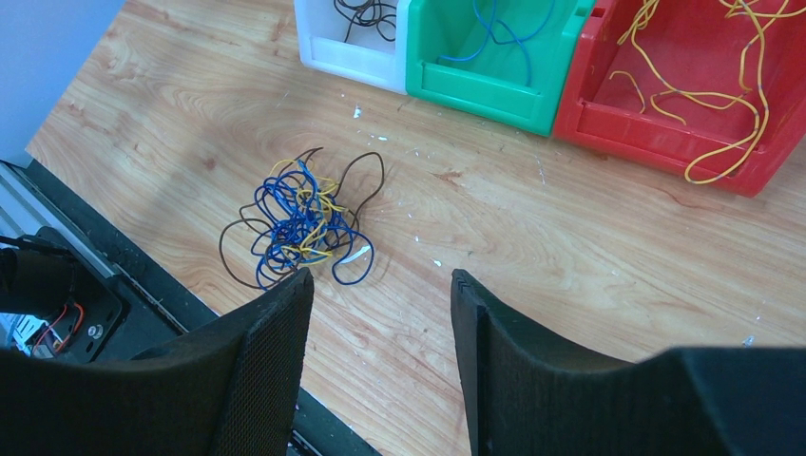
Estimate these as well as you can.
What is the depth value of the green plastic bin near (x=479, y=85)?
29.5 cm
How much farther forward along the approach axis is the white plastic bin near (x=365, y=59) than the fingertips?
24.7 cm
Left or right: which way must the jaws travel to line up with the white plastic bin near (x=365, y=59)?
left
